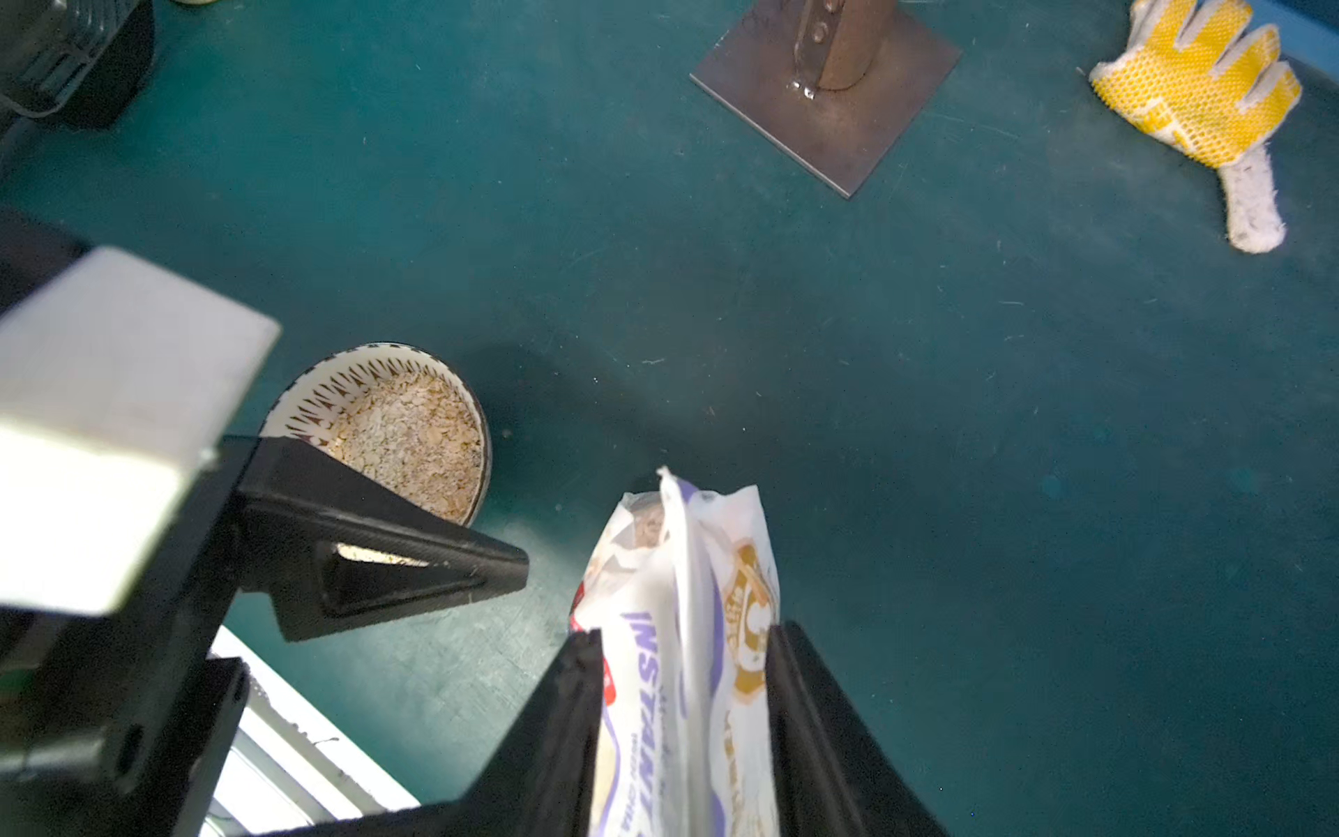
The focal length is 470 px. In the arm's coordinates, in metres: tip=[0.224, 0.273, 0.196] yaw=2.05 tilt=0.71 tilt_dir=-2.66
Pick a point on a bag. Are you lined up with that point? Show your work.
Bag: pixel (676, 594)
Where the gripper would land if lowered vertically: (670, 649)
Offset right in the image ≈ 0.001 m
Offset up in the image ≈ 0.011 m
Image right, in the arm's axes = (cos(yaw), sin(yaw)) = (cos(2.05), sin(2.05)) = (-0.461, 0.887)
Image up, in the arm's axes = (-sin(yaw), cos(yaw)) = (-0.887, -0.461)
Move = offset right · image right + offset up · image up = 0.001 · (-0.461, 0.887) + 0.011 · (-0.887, -0.461) = (-0.010, -0.004) m
Goal = tip + move = (0.224, 0.273) + (-0.010, -0.004) = (0.214, 0.269) m
Distance to move = √((-0.010)² + (-0.004)²) = 0.011 m
Lined up (within 0.02 m)? 0.011 < 0.02, so yes
